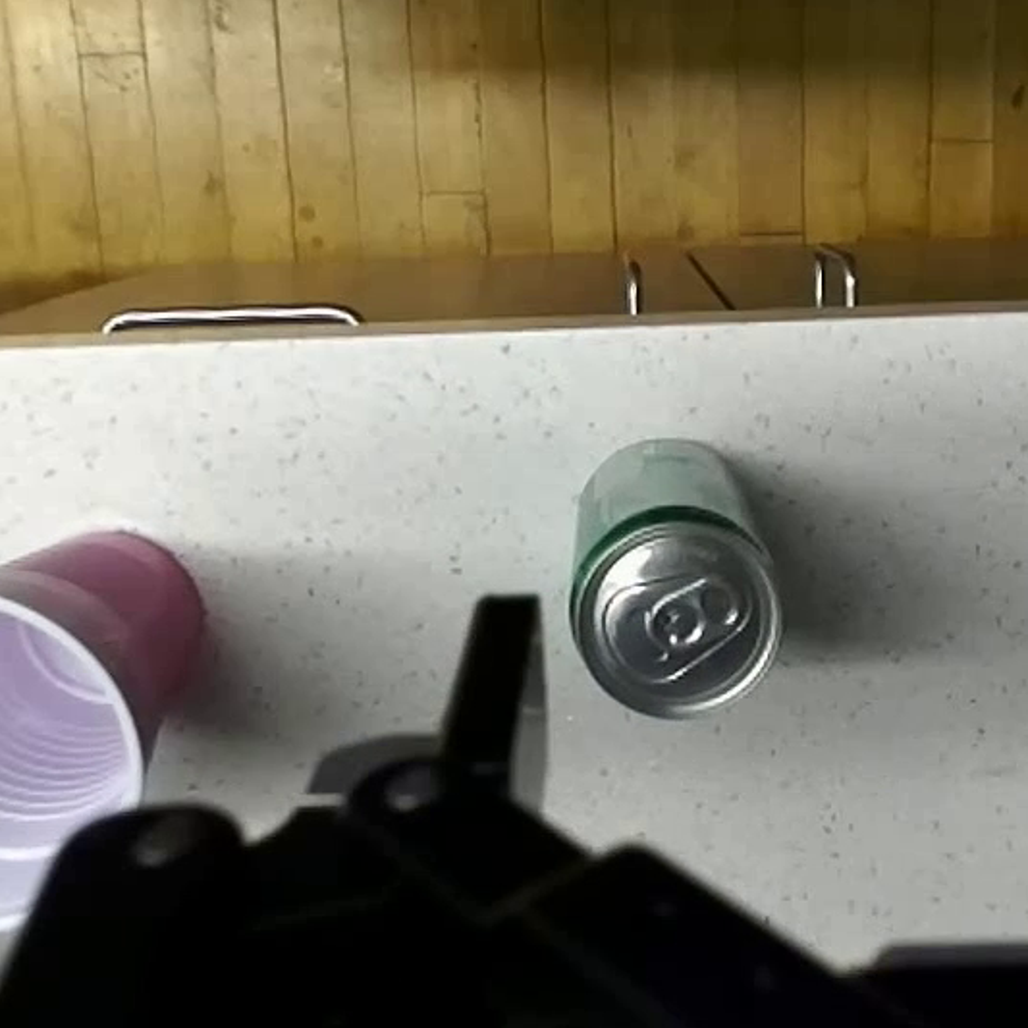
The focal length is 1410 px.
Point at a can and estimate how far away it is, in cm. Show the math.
Pixel: (676, 608)
Opposite edges: (572, 592), (772, 563)
Apparent size = sqrt((772 - 572)^2 + (592 - 563)^2) = 202 px
Real size ≈ 5.2 cm
Depth = focal length * real size / apparent size = 1410 * 5.2 / 202 = 36.3 cm
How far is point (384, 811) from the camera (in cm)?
11.4
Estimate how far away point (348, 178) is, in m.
1.311
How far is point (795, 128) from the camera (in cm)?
132.2
